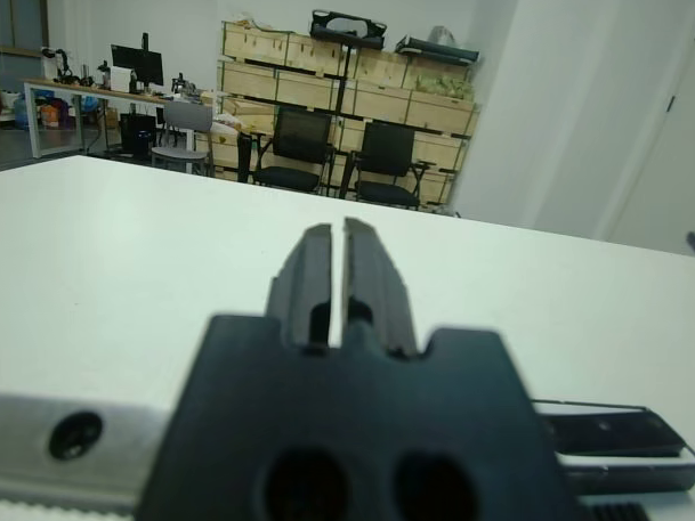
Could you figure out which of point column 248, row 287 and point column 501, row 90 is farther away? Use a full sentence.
Comparing point column 248, row 287 with point column 501, row 90, the object at greater depth is point column 501, row 90.
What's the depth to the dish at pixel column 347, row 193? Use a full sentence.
I don't see the dish anywhere in the frame.
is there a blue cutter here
no
